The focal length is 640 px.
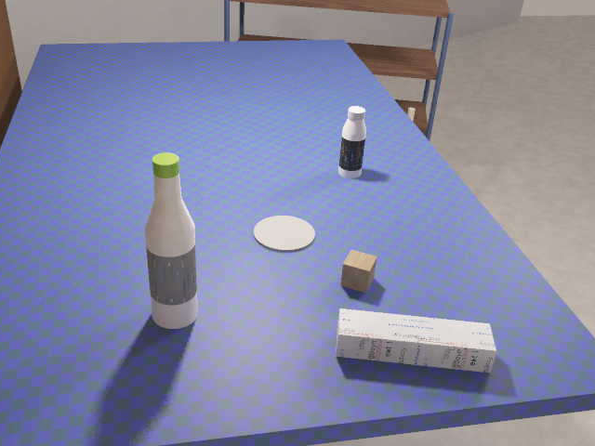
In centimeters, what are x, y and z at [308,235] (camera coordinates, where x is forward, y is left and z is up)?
(101.9, -1.7, -2.0)

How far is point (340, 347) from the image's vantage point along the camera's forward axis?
2.610ft

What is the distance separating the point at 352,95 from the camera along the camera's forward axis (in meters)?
1.536

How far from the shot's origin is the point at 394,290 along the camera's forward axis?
3.028ft

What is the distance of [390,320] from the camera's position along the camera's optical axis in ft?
2.665

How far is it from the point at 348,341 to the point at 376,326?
0.042 meters

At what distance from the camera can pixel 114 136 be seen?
1.285 metres

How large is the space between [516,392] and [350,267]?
0.872 feet

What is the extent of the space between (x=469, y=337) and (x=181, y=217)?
377 mm

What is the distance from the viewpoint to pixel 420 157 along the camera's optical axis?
4.199ft

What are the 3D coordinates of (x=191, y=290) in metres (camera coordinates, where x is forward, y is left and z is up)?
(0.811, 0.134, -0.085)

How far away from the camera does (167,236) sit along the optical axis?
2.466 ft

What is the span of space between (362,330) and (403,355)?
0.195 ft

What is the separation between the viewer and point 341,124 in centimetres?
139.4

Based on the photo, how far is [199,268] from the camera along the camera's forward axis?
0.937 m

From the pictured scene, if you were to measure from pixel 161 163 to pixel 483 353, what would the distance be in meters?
0.442

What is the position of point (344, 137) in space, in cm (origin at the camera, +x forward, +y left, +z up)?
(115.9, -8.4, 15.3)

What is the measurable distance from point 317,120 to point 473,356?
74.7 cm
